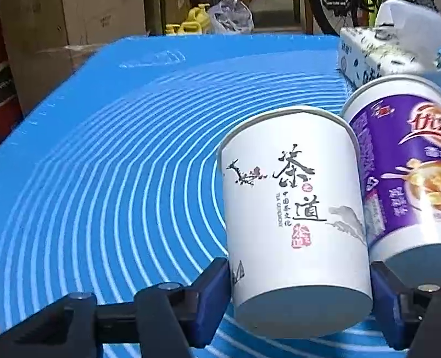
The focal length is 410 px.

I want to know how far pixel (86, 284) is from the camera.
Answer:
21.8 cm
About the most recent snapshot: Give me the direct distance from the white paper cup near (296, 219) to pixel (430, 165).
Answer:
9.3 cm
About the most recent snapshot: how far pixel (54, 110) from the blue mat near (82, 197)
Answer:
17.0 cm
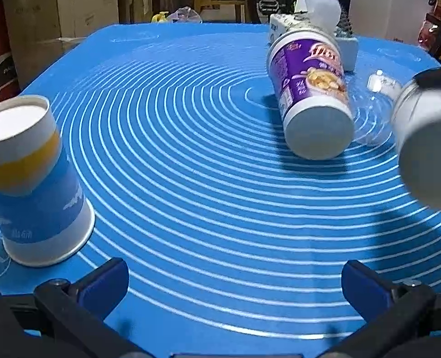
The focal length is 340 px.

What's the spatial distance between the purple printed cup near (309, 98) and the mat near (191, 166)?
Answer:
10.1 cm
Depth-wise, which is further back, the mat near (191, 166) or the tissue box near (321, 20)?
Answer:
the tissue box
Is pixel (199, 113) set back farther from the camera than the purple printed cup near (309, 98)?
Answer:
yes
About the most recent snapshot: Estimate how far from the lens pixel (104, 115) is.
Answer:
32.0 cm
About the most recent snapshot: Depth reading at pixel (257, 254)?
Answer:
19.1 cm
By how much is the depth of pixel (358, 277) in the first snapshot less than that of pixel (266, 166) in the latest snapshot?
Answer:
13.5 cm
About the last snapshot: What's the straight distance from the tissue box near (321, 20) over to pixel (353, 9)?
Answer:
164.7 cm
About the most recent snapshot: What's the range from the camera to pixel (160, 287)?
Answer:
17.2 cm
